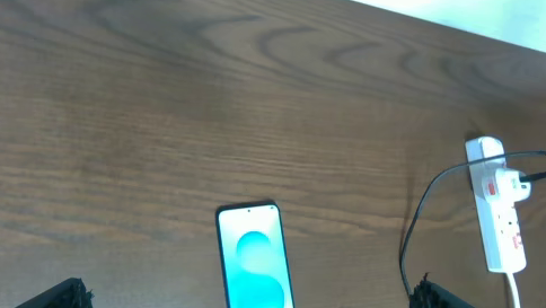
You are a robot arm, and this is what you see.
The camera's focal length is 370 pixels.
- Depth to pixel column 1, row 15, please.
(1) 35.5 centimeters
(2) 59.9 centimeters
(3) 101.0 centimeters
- 1
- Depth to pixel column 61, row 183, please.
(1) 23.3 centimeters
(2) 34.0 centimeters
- 2
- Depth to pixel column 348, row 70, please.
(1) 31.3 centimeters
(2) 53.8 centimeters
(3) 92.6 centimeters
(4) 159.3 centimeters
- 2
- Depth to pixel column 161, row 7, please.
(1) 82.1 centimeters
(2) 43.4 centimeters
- 2
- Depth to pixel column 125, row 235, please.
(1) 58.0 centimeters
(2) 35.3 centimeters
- 2
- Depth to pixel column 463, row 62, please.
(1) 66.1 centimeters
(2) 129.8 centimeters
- 1
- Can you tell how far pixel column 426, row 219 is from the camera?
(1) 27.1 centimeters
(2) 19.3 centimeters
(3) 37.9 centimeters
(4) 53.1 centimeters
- 4
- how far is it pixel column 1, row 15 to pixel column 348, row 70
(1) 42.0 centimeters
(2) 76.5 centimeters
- 1
